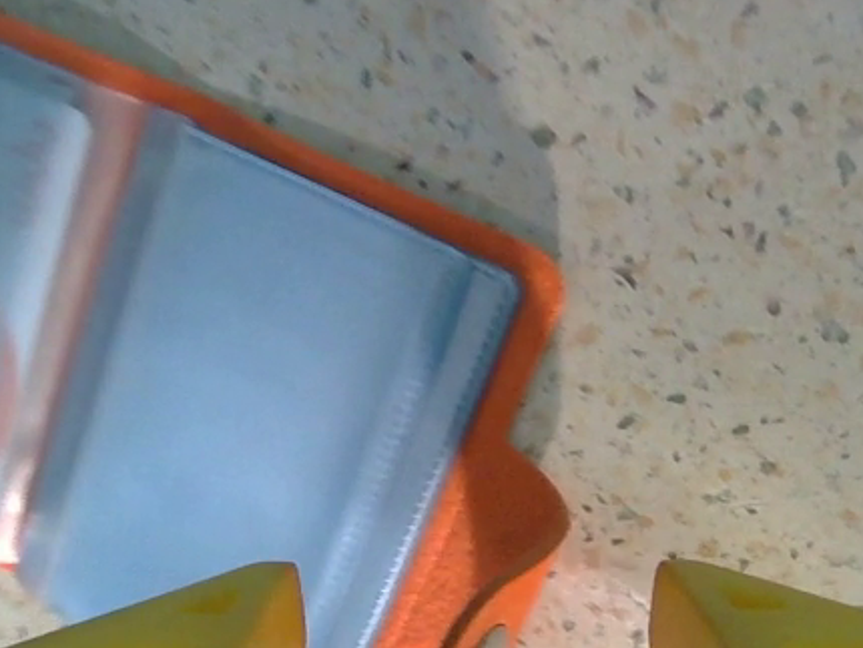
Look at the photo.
> left or right for the card holder at column 267, row 358
left
> How far must the jaws travel forward to reach the level of the card holder at column 267, row 358, in mm?
40
> On the wrist camera, does the arm need to shift up or down to be pointed dead at the card holder at column 267, row 358?
up
